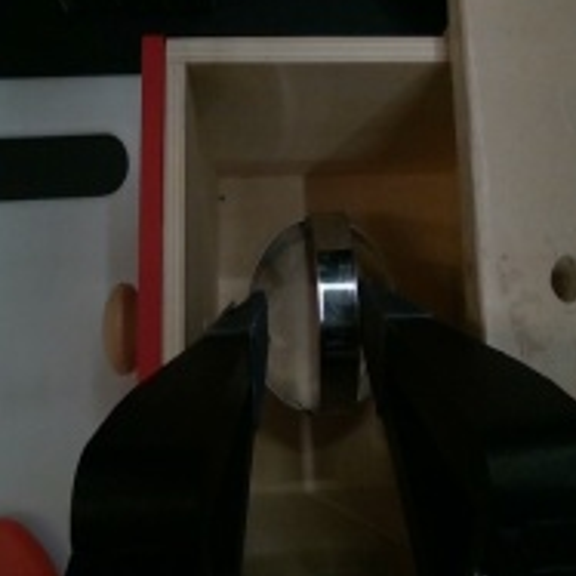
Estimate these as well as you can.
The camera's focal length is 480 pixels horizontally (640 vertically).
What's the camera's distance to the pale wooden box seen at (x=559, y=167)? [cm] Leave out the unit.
11.4
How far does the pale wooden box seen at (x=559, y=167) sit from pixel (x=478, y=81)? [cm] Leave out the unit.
2.5
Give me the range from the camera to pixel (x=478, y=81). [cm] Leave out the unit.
11.6
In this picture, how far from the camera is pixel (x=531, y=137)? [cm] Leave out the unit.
11.5
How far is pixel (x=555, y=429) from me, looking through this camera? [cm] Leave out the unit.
7.5
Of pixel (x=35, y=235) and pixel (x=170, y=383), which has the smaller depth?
pixel (x=170, y=383)
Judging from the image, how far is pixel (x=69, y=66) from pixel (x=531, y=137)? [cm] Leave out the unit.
21.8
